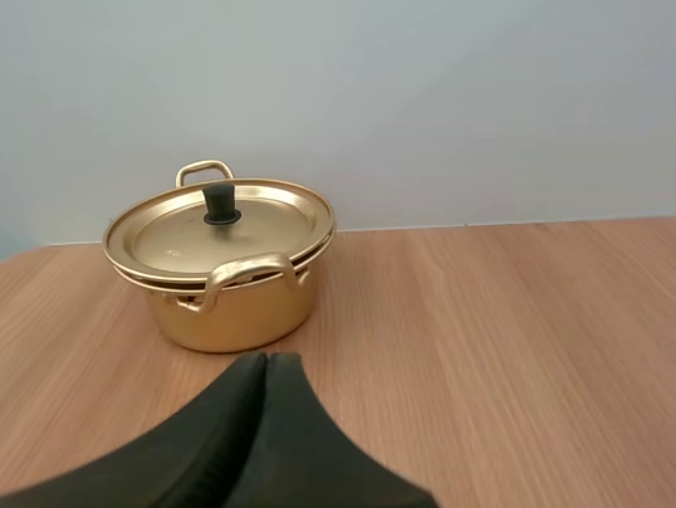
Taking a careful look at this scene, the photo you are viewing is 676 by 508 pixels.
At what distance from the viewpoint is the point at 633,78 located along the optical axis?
1.421 ft

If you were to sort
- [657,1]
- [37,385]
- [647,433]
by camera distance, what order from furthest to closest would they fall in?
[657,1]
[37,385]
[647,433]

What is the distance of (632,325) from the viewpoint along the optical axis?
35.7 cm

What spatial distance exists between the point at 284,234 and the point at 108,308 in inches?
6.97

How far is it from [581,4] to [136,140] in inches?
16.02

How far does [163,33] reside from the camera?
1.333ft

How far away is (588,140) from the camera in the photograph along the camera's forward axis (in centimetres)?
46.2

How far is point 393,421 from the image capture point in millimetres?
290

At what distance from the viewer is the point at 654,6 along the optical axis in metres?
0.403

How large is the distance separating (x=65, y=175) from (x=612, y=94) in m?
0.522

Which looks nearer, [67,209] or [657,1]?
[657,1]

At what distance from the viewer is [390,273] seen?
43.3 cm

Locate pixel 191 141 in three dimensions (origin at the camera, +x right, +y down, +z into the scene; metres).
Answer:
(-0.139, -0.107, 0.458)

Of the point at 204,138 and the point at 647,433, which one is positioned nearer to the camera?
the point at 647,433

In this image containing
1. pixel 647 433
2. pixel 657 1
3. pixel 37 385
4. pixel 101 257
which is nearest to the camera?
pixel 647 433

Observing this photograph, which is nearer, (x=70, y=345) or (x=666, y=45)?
(x=70, y=345)

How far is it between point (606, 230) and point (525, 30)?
207 millimetres

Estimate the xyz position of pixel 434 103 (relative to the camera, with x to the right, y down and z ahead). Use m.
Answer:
(0.087, -0.136, 0.442)

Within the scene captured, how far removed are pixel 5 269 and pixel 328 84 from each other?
0.365 metres

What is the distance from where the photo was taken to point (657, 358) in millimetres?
324

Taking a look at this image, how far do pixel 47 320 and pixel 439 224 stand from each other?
372mm

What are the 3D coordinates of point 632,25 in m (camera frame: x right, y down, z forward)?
(0.246, -0.191, 0.411)

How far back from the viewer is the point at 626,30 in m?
0.412
